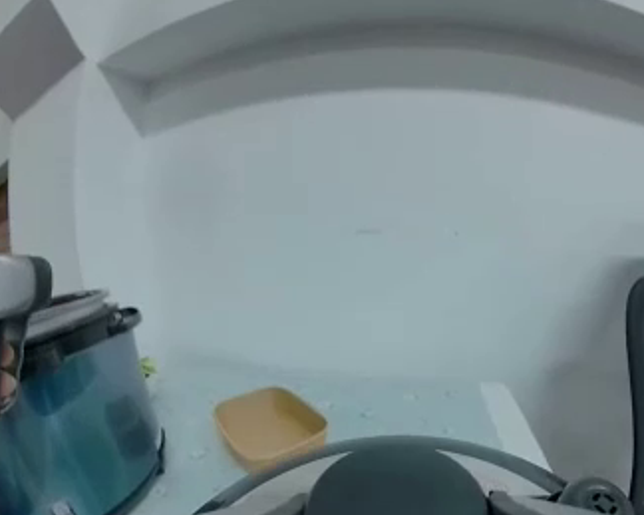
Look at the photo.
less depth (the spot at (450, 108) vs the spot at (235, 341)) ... The spot at (450, 108).
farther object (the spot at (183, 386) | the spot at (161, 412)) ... The spot at (183, 386).
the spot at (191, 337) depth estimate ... 75cm.
